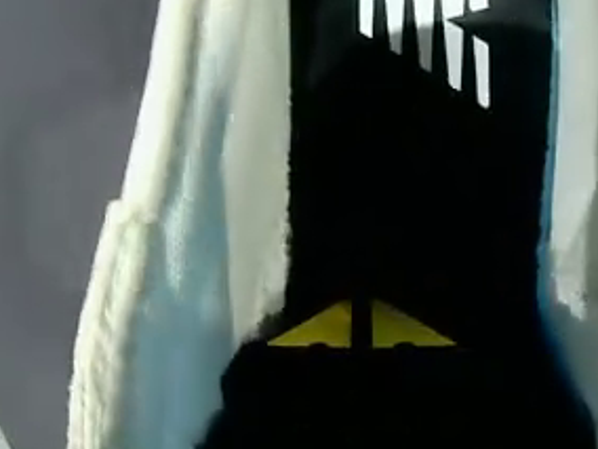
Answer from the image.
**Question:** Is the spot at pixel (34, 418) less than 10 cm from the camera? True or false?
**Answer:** false

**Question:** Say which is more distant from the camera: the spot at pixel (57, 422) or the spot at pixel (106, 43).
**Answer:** the spot at pixel (57, 422)

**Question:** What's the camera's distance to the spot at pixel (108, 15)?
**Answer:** 15.2 cm

